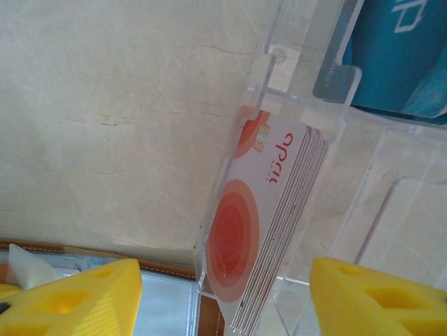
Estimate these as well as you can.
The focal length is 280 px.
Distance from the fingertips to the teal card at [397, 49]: 8.7 centimeters.
